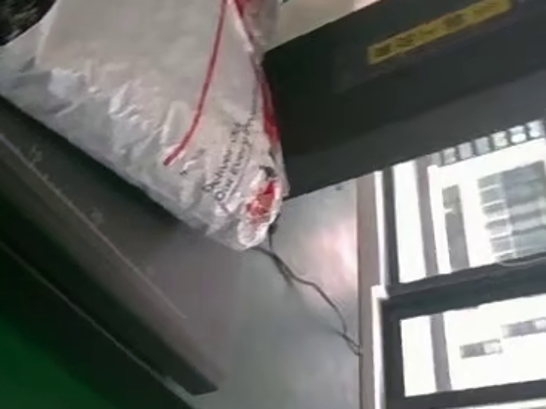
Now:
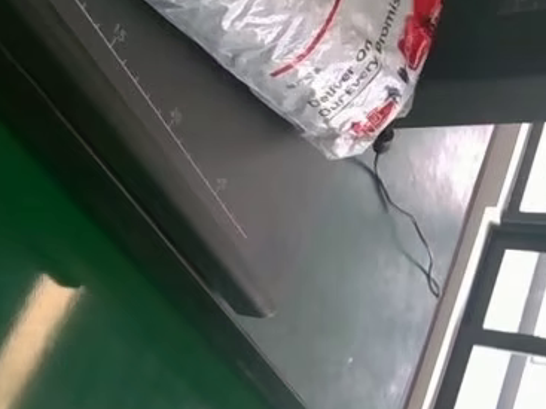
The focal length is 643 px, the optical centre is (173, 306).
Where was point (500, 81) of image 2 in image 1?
[352, 139]
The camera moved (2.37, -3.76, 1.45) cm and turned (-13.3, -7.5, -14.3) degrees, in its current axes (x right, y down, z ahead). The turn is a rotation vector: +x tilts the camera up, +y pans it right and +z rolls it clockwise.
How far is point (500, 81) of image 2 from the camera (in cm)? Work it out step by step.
Same point in image 1: (352, 139)
Lens distortion: small
With the camera's turn undone = (352, 139) rotated by (13.3, 7.5, 14.3) degrees = (529, 24)
Parallax in y = 24 − 81 = -57 px
Pixels from centre = 24 − 306 = -282 px
Depth = (focal length × move down − pixels from centre × move ahead) / parallax = (643 × (-3.76) − (-282) × 1.45) / (-57) = (-2417.68 − (-408.9)) / (-57) = -2008.78 / (-57) = 35.2 cm
